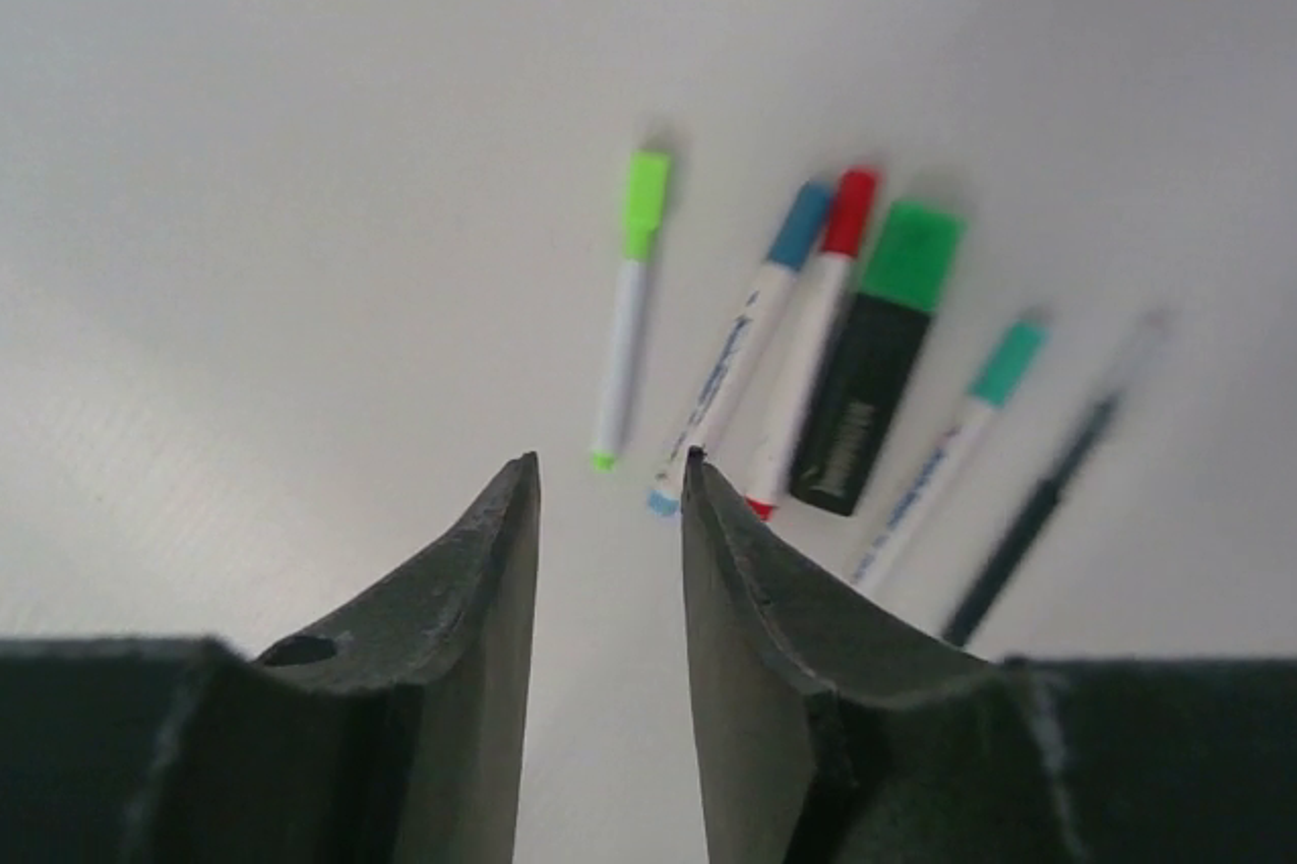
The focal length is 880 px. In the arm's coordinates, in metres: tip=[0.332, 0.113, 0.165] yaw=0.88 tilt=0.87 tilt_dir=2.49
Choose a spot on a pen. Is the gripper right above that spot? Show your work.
Pen: at (647, 181)
Going straight down, the gripper lands at: (635, 417)
Gap right in the picture ≈ 0.004 m
Gap up in the picture ≈ 0.078 m
Picture right, in the arm's axes = (cos(yaw), sin(yaw)) = (cos(0.88), sin(0.88)) = (0.637, 0.771)
Picture up, in the arm's axes = (-sin(yaw), cos(yaw)) = (-0.771, 0.637)
Move = gap right × picture right + gap up × picture up = 0.004 × (0.637, 0.771) + 0.078 × (-0.771, 0.637) = (-0.058, 0.053) m
New position = tip + move = (0.332, 0.113) + (-0.058, 0.053) = (0.274, 0.166) m
Distance to move = √((-0.058)² + 0.053²) = 0.079 m
Lined up (within 0.02 m)? 0.079 ≥ 0.02, so no
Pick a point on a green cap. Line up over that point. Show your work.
Green cap: at (903, 279)
Going straight down, the gripper lands at: (635, 417)
Gap right in the picture ≈ 0.087 m
Gap up in the picture ≈ 0.045 m
Picture right, in the arm's axes = (cos(yaw), sin(yaw)) = (cos(0.88), sin(0.88)) = (0.637, 0.771)
Picture up, in the arm's axes = (-sin(yaw), cos(yaw)) = (-0.771, 0.637)
Move = gap right × picture right + gap up × picture up = 0.087 × (0.637, 0.771) + 0.045 × (-0.771, 0.637) = (0.021, 0.096) m
New position = tip + move = (0.332, 0.113) + (0.021, 0.096) = (0.353, 0.209) m
Distance to move = √(0.021² + 0.096²) = 0.098 m
Lined up before moving (within 0.02 m)? 0.098 ≥ 0.02, so no
